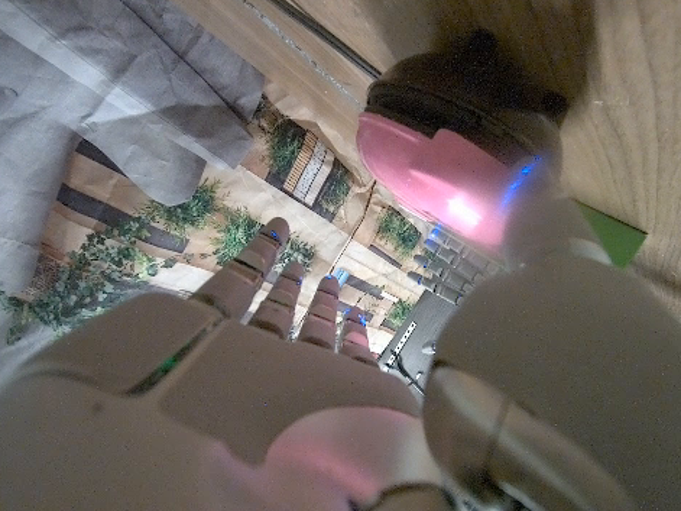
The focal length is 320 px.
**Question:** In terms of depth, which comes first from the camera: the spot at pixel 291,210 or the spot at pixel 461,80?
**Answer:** spot at pixel 461,80

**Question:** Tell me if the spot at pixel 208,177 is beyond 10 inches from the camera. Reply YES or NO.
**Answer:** YES

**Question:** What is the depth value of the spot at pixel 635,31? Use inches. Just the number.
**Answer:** 4.3

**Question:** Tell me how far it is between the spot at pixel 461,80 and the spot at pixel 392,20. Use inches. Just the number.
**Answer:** 2.8

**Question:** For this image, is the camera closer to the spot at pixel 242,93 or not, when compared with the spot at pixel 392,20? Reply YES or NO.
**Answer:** NO

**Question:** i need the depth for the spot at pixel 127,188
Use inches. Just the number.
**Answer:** 21.0

